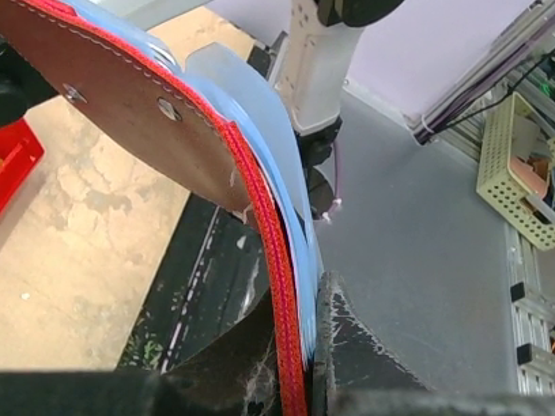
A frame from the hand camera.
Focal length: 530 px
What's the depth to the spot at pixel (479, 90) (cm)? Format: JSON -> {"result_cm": 85.5}
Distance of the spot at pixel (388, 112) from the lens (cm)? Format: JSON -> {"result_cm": 93.2}
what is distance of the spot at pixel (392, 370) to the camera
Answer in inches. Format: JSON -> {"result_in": 3.1}
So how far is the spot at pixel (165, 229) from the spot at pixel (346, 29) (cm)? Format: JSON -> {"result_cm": 30.5}
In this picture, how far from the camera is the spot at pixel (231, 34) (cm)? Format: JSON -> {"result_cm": 83.6}
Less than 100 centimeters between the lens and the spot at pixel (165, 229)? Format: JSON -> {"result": true}
